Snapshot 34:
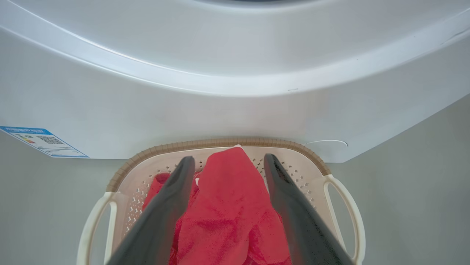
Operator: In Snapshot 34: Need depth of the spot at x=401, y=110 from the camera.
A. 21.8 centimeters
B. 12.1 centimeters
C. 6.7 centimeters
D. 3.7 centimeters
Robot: A
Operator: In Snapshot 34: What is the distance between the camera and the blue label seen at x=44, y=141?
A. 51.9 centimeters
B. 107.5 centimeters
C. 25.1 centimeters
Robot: C
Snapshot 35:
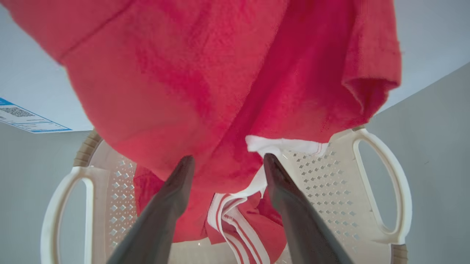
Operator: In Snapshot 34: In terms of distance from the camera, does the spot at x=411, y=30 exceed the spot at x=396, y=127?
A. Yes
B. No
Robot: B
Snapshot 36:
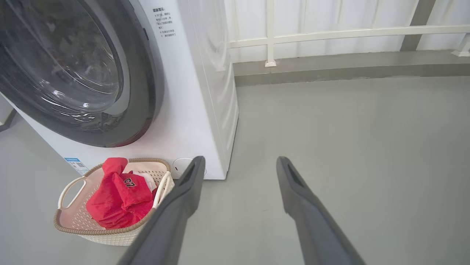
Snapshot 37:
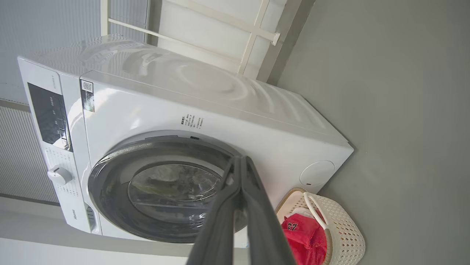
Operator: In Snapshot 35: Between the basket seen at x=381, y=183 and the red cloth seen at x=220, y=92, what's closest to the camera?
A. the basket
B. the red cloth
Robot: B
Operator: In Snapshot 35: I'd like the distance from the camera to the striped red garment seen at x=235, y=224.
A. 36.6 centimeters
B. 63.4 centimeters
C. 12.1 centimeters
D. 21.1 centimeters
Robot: D
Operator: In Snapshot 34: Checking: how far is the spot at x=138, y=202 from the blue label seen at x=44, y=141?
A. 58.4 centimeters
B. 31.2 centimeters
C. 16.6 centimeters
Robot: C
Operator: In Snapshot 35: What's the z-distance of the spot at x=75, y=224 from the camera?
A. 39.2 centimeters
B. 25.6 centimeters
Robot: B
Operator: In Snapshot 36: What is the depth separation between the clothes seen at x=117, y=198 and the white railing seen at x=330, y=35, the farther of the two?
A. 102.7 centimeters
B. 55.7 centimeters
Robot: B
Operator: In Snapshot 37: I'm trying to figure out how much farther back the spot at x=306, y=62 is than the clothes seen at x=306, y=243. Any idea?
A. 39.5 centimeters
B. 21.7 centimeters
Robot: A
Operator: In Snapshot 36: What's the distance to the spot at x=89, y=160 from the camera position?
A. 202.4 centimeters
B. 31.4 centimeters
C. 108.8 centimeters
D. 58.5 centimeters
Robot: D
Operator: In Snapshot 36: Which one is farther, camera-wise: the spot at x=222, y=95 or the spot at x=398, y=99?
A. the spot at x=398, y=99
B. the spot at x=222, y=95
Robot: A
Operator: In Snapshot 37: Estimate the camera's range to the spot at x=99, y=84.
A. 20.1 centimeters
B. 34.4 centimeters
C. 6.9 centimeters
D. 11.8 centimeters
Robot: B
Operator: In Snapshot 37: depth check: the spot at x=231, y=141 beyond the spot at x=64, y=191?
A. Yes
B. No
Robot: B
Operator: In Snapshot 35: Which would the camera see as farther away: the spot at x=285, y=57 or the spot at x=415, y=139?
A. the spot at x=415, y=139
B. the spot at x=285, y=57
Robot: A
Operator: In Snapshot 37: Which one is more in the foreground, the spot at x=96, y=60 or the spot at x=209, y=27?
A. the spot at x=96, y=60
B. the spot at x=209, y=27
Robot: A
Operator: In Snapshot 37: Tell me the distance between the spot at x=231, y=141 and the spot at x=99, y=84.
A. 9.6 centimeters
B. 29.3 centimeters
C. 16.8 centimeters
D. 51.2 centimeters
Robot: B
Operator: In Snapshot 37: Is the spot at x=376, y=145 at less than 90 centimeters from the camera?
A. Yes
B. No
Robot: A
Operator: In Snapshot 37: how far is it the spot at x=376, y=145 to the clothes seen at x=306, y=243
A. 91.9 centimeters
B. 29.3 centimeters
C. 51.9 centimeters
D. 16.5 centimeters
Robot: B
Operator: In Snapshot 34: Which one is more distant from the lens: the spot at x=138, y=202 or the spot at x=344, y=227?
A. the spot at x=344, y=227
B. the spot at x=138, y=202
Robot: A
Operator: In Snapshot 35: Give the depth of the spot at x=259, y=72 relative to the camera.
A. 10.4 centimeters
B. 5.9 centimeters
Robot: A
